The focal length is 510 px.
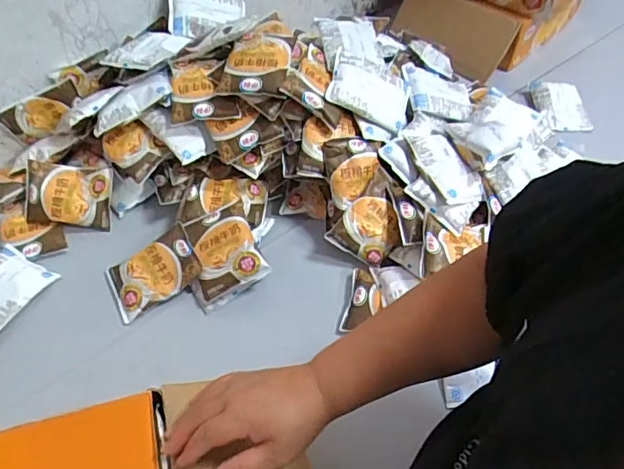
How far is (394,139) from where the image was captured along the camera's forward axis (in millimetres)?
738

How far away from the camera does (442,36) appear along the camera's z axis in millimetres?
1066

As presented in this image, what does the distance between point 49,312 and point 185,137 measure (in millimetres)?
307

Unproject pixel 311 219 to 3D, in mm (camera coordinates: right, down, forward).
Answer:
(-1, -24, 789)

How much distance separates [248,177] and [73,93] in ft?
1.01

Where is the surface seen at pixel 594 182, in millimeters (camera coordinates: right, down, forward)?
(238, -44, 429)

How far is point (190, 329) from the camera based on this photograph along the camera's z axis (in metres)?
0.69

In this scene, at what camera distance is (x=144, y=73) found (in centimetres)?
75.7

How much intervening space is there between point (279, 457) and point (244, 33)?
0.57 m

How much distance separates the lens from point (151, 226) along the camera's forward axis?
0.81 m

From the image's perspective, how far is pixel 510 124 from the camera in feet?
2.63

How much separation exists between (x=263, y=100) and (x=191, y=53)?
0.14 metres

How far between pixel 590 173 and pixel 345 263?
0.38 meters

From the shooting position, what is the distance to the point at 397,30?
3.339 ft

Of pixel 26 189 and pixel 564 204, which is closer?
pixel 564 204

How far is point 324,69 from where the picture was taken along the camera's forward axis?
29.22 inches

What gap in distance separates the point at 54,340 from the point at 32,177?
25.8 centimetres

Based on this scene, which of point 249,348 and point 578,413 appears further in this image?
point 249,348

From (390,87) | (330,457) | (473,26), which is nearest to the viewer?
(330,457)

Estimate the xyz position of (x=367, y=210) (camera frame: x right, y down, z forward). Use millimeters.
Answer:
(78, -34, 717)

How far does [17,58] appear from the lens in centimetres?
75.7

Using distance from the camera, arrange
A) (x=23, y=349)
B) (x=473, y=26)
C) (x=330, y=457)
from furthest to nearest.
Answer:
1. (x=473, y=26)
2. (x=23, y=349)
3. (x=330, y=457)

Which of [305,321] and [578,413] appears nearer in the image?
[578,413]
